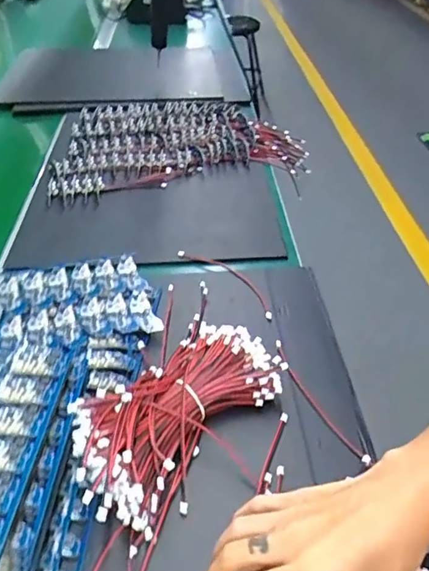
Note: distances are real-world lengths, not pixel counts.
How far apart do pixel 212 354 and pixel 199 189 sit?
0.398 m

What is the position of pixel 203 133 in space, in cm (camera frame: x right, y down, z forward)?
(-2.0, -28.0, 89.0)

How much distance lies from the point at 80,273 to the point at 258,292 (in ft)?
0.689

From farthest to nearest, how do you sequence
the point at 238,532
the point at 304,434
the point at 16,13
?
the point at 16,13
the point at 304,434
the point at 238,532

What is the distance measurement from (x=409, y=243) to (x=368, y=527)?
1.962 meters

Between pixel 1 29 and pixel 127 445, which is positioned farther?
pixel 1 29

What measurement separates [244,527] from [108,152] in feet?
2.181

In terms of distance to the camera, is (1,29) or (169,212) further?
(1,29)

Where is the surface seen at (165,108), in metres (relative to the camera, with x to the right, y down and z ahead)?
(-0.097, -0.352, 0.968)

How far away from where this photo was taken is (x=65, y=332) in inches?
20.04

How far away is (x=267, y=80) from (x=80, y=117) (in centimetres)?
207.4

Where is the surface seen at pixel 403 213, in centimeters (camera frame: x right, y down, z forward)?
(79.5, -30.2, 202.7)

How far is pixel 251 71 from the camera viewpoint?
104.44 inches

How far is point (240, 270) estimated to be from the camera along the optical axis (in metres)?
0.613

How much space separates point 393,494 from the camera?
30.9 cm

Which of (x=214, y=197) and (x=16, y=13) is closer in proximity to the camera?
(x=214, y=197)

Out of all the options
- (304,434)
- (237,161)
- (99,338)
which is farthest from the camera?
(237,161)

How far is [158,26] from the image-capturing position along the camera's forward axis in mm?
1023

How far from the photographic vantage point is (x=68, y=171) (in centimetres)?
78.7

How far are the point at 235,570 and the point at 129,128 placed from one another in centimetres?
77.1

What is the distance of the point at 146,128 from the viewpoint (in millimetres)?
904

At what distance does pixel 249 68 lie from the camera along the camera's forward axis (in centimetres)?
256.9

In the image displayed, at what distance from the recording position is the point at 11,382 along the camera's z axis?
37.9cm
